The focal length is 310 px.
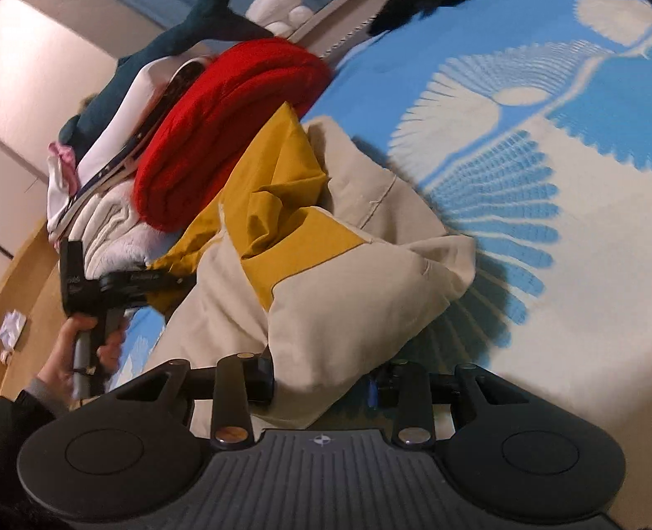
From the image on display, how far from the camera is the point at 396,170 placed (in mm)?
269

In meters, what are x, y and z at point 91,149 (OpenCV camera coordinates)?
(-0.726, -0.366, 0.713)

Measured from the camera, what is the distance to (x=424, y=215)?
15.2 centimetres

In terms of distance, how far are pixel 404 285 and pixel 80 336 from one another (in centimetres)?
36.1

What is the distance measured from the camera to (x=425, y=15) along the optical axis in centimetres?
47.9

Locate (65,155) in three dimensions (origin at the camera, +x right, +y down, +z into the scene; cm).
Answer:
(-86.5, -37.0, 71.1)

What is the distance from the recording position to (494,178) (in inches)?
7.27

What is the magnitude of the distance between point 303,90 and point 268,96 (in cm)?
7.1

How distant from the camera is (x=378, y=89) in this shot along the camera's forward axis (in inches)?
15.76

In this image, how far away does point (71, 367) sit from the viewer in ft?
0.834

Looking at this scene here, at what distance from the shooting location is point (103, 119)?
2.296 ft

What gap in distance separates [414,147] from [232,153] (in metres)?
0.487

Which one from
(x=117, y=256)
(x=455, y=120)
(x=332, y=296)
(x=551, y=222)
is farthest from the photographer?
(x=117, y=256)

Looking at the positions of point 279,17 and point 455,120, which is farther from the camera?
point 279,17

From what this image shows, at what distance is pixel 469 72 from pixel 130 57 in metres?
0.910

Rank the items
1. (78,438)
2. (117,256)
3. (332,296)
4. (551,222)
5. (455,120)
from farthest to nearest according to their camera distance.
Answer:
1. (117,256)
2. (455,120)
3. (551,222)
4. (332,296)
5. (78,438)

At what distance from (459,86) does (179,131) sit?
0.537m

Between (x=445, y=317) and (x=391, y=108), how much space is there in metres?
0.285

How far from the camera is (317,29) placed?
83.5 cm

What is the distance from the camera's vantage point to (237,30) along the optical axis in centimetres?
60.3

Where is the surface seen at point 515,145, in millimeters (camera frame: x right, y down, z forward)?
(136, -86, 182)

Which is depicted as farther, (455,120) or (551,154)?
(455,120)

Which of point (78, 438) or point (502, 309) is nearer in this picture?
point (78, 438)
